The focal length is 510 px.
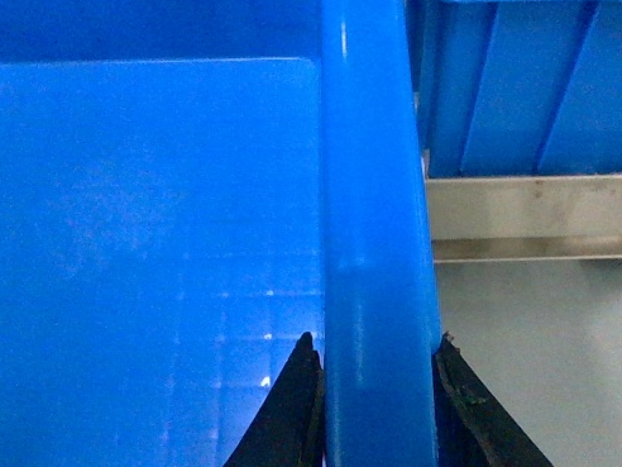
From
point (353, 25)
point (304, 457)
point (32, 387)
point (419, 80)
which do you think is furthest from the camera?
point (419, 80)

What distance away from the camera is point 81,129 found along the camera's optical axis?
28.4cm

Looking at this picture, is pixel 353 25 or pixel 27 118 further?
pixel 27 118

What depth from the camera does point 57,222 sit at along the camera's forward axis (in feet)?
0.86

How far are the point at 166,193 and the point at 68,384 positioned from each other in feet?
0.34

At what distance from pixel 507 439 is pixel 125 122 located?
26.8 cm

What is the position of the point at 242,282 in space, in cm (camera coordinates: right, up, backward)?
(-3.2, -2.3, -24.2)

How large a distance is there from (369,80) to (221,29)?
22.0 centimetres

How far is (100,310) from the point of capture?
9.61 inches

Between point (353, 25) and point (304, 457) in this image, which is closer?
point (304, 457)

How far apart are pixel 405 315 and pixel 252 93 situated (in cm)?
23.3

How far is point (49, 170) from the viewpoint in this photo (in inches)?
10.81

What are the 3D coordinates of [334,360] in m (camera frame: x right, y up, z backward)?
(0.004, -0.020, -0.078)

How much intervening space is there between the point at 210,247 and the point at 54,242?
80 mm

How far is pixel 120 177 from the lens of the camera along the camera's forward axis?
27.2 centimetres

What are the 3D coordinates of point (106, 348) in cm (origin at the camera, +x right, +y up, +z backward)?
(-9.4, -5.3, -23.6)

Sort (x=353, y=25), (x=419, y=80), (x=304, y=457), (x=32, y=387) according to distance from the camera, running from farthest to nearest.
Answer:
(x=419, y=80) → (x=32, y=387) → (x=353, y=25) → (x=304, y=457)

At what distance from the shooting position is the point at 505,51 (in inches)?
13.06

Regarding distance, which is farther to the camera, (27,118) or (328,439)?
(27,118)

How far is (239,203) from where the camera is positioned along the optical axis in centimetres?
26.2

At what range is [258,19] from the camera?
0.28 meters

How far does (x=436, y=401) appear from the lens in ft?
0.26
